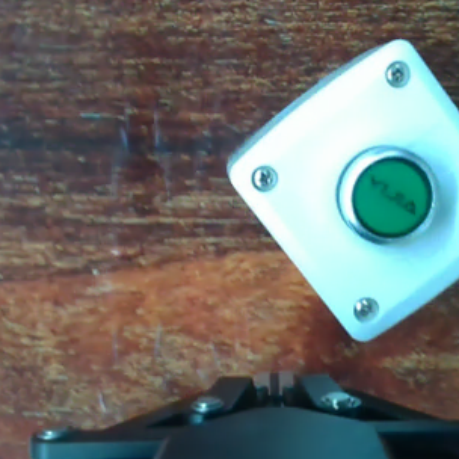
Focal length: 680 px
In reality, the green button at (393, 186) is 2.4 centimetres wide.
